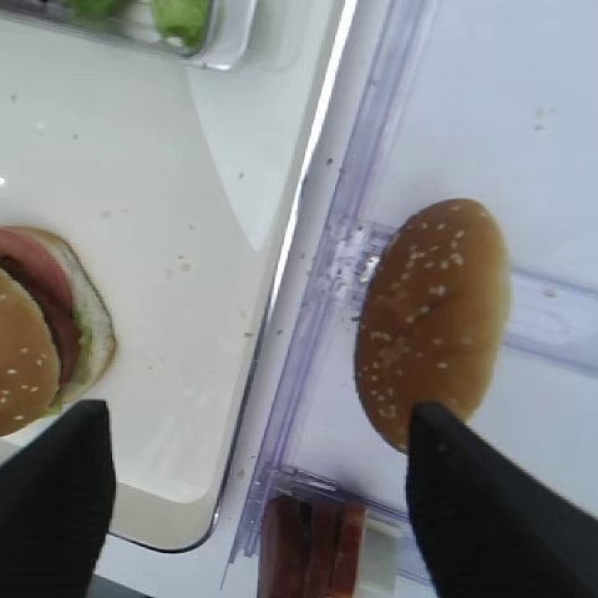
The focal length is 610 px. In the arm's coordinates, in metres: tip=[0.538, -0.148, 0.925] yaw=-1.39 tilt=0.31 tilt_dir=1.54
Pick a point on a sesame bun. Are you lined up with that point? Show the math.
Sesame bun: pixel (436, 308)
Spot straight below the gripper: (364, 255)
Offset right in the picture ~ 0.031 m
Offset up in the picture ~ 0.006 m (measured parallel to the ground, though from here the point appears below the landing spot)
Picture right, in the arm's axes = (cos(yaw), sin(yaw)) = (cos(-1.39), sin(-1.39)) = (0.180, -0.984)
Picture up, in the arm's axes = (-sin(yaw), cos(yaw)) = (0.984, 0.180)
Move = offset right * picture right + offset up * picture up = 0.031 * (0.180, -0.984) + 0.006 * (0.984, 0.180) = (0.011, -0.029) m
New position = tip + move = (0.538, -0.148) + (0.011, -0.029) = (0.549, -0.177) m
Distance to move = sqrt(0.011**2 + (-0.029)**2) = 0.031 m
Lined up (within 0.02 m)? 0.031 >= 0.02, so no
